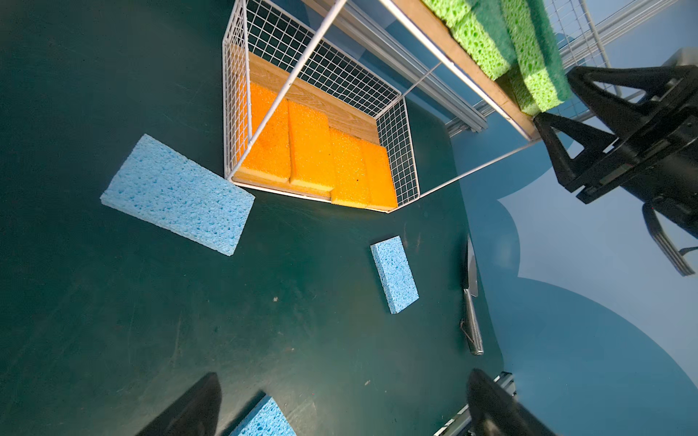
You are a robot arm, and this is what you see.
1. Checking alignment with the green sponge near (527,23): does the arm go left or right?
Right
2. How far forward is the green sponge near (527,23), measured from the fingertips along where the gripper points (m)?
0.175 m
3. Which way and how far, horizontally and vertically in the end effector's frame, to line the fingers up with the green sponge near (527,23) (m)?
Right 0.140 m, then up 0.138 m
